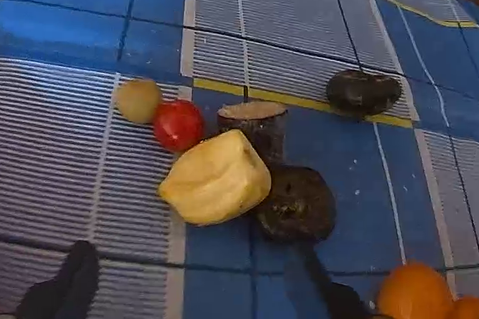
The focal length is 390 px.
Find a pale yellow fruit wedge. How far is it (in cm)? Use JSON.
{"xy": [219, 180], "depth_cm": 16.1}
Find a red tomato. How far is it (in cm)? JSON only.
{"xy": [178, 124], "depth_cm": 18.7}
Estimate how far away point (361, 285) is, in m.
0.180
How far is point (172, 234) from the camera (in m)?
0.177
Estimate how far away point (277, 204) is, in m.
0.172
